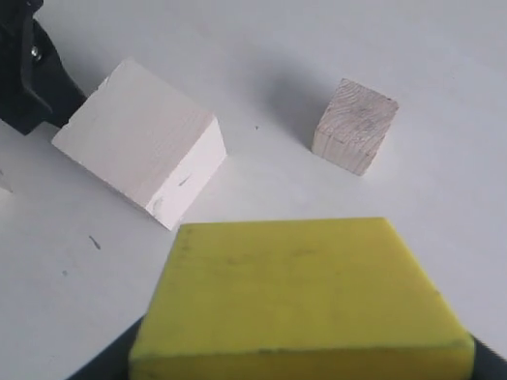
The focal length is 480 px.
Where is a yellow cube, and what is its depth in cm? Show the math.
Location: (300, 342)
Edge pixels: (136, 341), (472, 341)
Size in pixels = 472 - 136 = 336 px
Physical size: about 5.7 cm
Depth = focal length * physical size / size in pixels = 480 * 5.7 / 336 = 8.1 cm
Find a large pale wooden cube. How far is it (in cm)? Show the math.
Location: (138, 134)
Edge pixels: (89, 97), (206, 182)
Size in pixels = sqrt((206 - 89)^2 + (182 - 97)^2) = 145 px
Physical size: about 10.7 cm
Depth = focal length * physical size / size in pixels = 480 * 10.7 / 145 = 35.4 cm
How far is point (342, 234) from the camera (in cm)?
12.0
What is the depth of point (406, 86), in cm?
42.9
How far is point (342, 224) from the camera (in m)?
0.126
